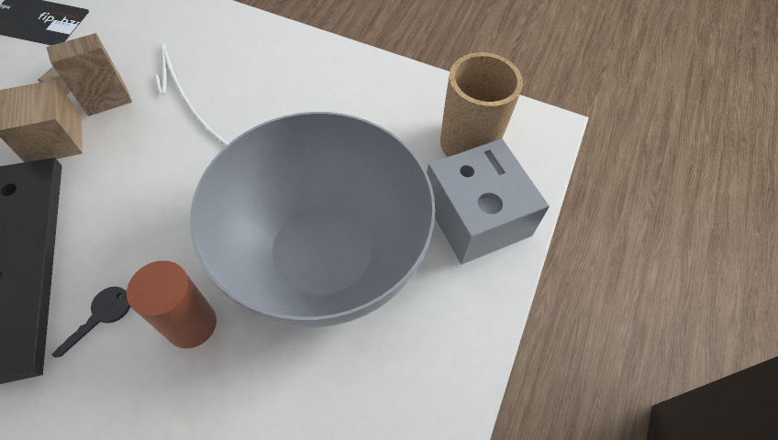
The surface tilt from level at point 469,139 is 88 deg.
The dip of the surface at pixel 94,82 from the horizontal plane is 90 deg.
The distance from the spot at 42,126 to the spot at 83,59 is 6.0 cm.
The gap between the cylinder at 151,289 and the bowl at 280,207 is 1.0 cm.
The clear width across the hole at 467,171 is 1.1 cm.
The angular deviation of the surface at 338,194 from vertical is 54 deg.
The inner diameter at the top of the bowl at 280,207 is 15.0 cm.
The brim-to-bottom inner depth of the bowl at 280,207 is 6.3 cm.
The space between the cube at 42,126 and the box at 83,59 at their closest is 0.5 cm.
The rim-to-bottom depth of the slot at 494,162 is 0.4 cm.
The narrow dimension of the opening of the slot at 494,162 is 0.5 cm.
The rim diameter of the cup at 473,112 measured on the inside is 4.6 cm.
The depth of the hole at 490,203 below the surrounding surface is 0.6 cm.
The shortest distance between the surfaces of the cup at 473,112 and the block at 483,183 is 0.7 cm.
